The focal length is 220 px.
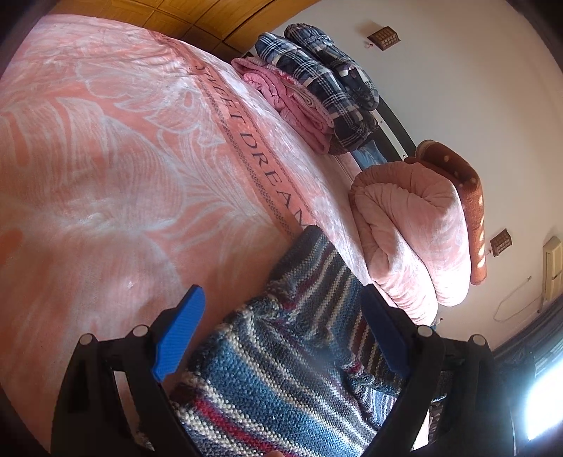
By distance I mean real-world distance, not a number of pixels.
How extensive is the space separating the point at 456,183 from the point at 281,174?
1.689 ft

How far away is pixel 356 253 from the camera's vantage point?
1.646 ft

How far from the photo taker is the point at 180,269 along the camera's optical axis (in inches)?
5.07

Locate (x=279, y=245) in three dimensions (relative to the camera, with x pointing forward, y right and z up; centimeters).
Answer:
(24.6, -0.4, -1.7)

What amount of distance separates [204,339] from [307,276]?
133mm

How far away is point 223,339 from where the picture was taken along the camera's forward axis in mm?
118

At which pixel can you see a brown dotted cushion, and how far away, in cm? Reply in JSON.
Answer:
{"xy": [464, 196], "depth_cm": 43.8}

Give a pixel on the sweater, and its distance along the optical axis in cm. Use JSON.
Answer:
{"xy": [274, 368], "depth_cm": 13.4}

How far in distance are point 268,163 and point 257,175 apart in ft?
0.210

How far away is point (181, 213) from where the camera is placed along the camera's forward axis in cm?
15.3

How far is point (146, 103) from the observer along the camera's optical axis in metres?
0.166

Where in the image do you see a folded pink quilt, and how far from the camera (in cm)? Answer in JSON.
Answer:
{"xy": [411, 239], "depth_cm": 51.3}

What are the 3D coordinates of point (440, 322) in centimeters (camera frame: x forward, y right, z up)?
(163.7, 162.0, -94.4)

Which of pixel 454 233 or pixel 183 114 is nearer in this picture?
pixel 183 114

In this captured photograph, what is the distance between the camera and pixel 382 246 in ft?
1.740

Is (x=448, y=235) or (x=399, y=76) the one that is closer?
(x=448, y=235)

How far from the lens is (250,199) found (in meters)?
0.242

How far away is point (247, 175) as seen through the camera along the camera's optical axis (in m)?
0.264

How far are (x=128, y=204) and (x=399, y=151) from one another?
173.2 centimetres

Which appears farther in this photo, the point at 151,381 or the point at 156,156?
the point at 156,156
